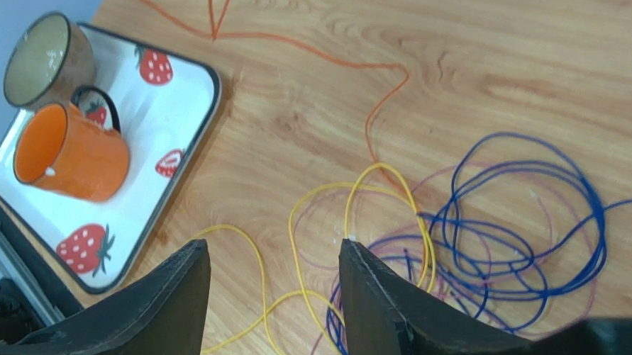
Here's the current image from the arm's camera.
farther from camera: the point at [125, 65] or the point at [421, 184]?
Answer:
the point at [125, 65]
From the camera's point of view, is the purple knot @ [489, 275] more than 60 centimetres away?
Answer:
no
The point at [239, 126] — depth? Answer in cm.
Answer:
about 44.7 centimetres
From the camera's point of view, is the point at [559, 8] more than 50 centimetres away?
Answer:
no
Guess how far the point at [277, 123] is from the lens. Answer in cm.
Answer:
about 42.7 centimetres
